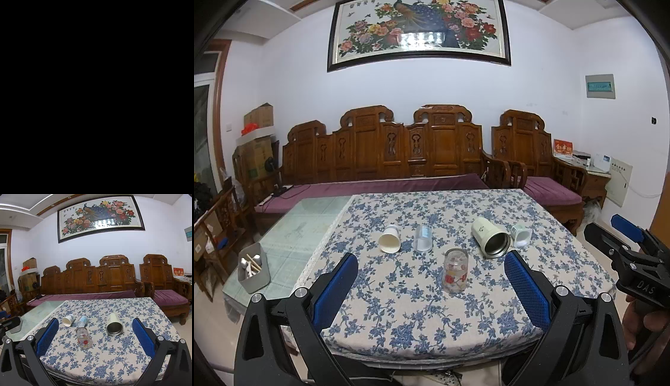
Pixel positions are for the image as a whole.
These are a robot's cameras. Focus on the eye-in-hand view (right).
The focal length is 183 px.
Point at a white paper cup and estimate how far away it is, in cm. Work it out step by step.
Pixel: (390, 239)
Edges: (378, 238), (400, 238)
Apparent size = 400 - 378 = 22 px
Actual size: about 6.7 cm
Distance = focal length * actual size / apparent size = 183 * 6.7 / 22 = 55.7 cm
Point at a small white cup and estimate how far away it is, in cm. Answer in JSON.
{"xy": [521, 235], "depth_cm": 54.8}
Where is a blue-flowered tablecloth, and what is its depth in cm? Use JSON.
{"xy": [432, 311], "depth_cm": 35.9}
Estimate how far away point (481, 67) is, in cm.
134.3
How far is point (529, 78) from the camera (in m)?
1.361
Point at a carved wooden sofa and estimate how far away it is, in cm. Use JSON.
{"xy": [402, 148], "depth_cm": 156.7}
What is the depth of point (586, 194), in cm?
115.6
